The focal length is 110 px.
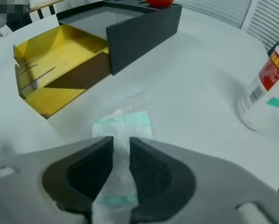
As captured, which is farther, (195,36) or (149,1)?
(195,36)

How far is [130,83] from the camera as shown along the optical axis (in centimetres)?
16.9

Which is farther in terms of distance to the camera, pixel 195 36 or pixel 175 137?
pixel 195 36

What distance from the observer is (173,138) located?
5.32 inches

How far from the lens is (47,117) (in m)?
0.12

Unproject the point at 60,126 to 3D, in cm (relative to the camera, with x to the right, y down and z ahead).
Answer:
(-9.8, 2.3, 12.6)

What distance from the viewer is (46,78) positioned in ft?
0.50

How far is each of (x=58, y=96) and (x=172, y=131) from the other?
0.473 ft

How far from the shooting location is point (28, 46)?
0.15 meters

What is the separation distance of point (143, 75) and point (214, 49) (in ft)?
0.75

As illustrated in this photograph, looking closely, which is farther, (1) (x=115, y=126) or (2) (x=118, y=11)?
(2) (x=118, y=11)

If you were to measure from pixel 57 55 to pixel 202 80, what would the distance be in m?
0.29

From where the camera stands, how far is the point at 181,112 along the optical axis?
0.15 metres

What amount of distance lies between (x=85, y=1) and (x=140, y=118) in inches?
70.27

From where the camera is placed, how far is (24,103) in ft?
0.43

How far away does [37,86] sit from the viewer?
0.14 metres

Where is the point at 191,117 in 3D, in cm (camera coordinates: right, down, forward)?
(6.8, 0.9, 14.9)
